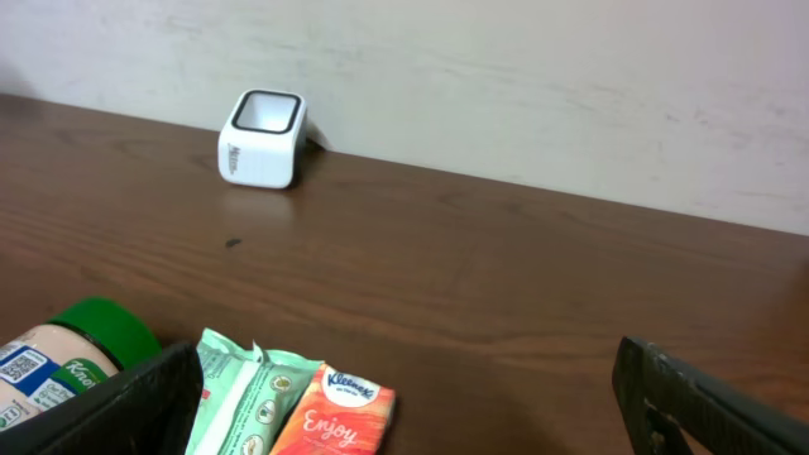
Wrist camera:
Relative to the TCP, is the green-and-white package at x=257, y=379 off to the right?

no

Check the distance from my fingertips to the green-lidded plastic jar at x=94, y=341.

200 mm

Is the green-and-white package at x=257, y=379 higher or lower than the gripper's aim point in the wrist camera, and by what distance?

down 107 mm

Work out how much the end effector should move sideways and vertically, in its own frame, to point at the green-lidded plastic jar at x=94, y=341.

left 161 mm; down 72 mm

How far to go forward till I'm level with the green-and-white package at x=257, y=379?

104 mm

